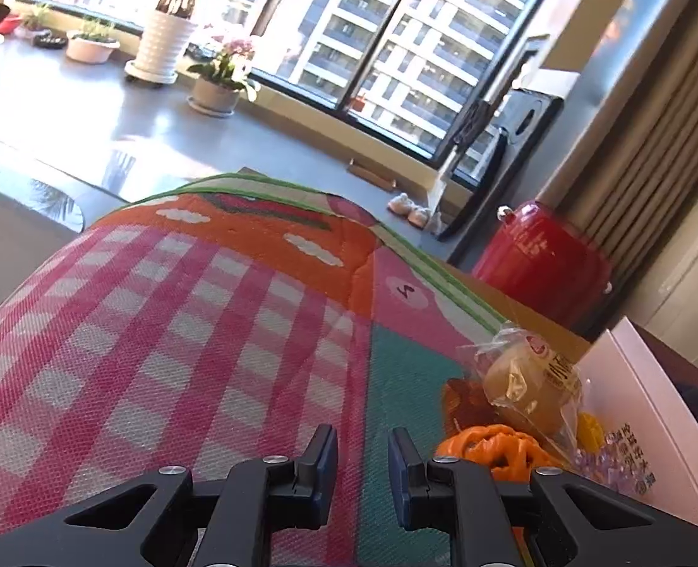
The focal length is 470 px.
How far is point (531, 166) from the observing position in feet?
4.015

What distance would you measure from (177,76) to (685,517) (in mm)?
2866

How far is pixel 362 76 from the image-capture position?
2.563 m

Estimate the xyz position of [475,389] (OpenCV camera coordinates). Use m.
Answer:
(0.071, 0.059, 0.254)

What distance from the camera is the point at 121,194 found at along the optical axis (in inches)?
52.56

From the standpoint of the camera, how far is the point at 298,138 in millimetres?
2580

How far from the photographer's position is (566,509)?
0.237 feet

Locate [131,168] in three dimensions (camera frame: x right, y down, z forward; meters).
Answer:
(-0.758, -0.414, 1.497)

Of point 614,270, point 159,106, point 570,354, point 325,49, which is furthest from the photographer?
point 325,49

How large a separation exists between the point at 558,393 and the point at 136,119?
2.103 m

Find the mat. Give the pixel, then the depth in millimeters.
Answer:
[168, 319], 183 millimeters

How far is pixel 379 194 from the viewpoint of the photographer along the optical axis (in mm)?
2403

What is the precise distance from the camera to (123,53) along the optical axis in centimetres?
246.1

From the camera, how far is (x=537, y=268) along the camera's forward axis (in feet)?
2.853

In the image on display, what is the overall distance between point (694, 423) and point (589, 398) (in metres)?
0.090

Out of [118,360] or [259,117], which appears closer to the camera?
[118,360]

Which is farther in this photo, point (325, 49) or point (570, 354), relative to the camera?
point (325, 49)

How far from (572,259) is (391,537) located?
0.841m

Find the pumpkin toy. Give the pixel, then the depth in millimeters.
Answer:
[491,445], 173 millimeters
